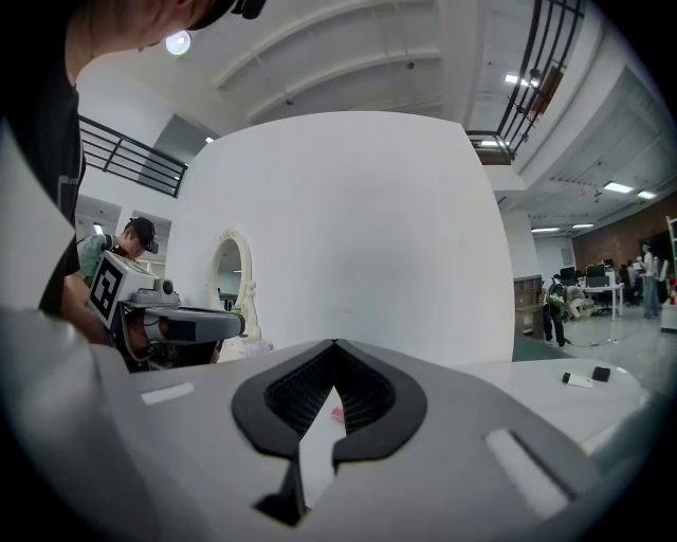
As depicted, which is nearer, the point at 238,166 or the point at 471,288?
the point at 471,288

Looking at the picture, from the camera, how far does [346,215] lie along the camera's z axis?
808mm

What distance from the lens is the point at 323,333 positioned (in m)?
0.790

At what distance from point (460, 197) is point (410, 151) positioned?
36.4 centimetres

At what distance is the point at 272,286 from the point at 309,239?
14.62 inches

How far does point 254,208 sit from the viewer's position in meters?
1.086

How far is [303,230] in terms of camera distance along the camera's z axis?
898 millimetres

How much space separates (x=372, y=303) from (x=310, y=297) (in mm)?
329

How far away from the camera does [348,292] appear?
0.763 metres

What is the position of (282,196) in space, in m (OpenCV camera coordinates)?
(-0.365, -0.476, 0.988)

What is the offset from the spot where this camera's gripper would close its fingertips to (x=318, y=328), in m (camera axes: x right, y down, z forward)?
(-0.091, 0.265, 0.695)

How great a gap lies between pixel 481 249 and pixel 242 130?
257.9 centimetres

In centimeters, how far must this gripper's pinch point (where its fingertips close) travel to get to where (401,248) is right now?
67.3

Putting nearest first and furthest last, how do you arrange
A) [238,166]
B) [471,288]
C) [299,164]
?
[471,288], [299,164], [238,166]

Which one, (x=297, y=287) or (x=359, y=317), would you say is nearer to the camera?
(x=359, y=317)

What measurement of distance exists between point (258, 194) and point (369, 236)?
92.4 cm

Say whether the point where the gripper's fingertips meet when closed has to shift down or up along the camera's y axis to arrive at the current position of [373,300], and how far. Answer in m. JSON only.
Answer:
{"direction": "down", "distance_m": 0.096}

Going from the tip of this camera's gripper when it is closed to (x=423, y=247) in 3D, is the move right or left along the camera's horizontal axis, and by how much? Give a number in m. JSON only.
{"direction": "right", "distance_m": 0.389}

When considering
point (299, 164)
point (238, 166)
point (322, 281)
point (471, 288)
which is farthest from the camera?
point (238, 166)

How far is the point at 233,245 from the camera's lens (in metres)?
1.117

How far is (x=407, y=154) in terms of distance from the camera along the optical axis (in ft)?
2.360

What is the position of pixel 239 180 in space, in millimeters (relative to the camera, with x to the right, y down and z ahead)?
(-895, -796, 1224)

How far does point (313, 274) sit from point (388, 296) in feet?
1.306

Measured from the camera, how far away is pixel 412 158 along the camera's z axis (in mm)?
709

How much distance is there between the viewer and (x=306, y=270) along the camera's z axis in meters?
0.862

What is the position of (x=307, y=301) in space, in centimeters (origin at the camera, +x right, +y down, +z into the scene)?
(-16.3, 18.0, 84.2)

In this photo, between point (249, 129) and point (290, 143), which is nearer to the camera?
point (290, 143)
